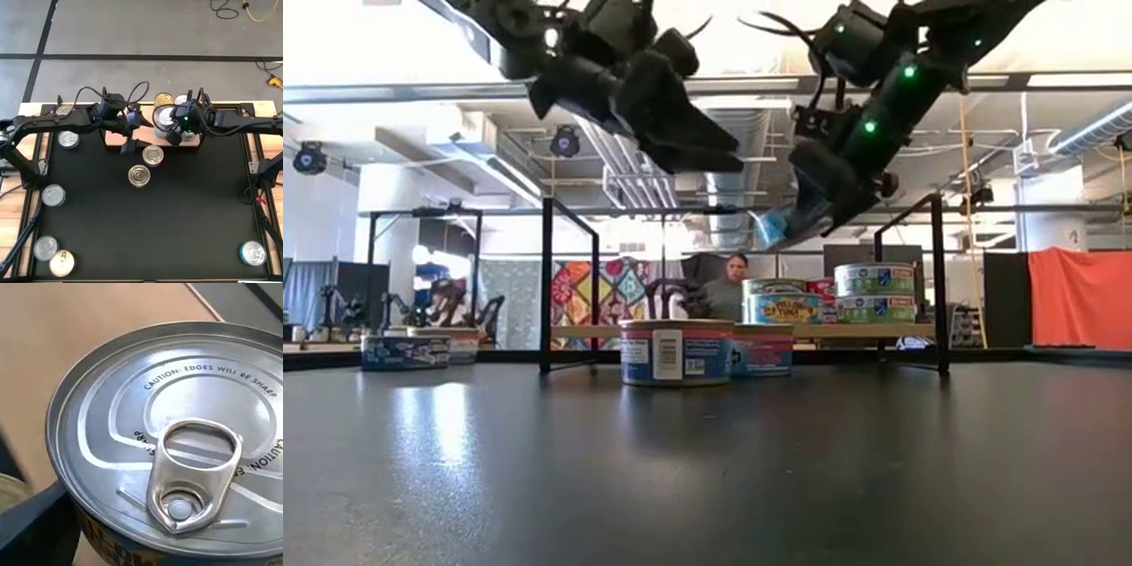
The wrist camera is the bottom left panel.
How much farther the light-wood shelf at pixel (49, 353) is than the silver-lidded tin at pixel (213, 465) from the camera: 19.2 cm.
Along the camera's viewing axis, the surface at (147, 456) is 8.3 cm out.
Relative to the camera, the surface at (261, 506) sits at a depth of 7.1 cm.
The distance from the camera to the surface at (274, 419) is 8.6 cm.
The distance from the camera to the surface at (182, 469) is 7.5 cm.
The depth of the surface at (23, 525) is 7.3 cm.
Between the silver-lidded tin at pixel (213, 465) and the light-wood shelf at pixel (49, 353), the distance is 22.2 cm.
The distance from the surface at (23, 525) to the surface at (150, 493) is 2.8 cm.
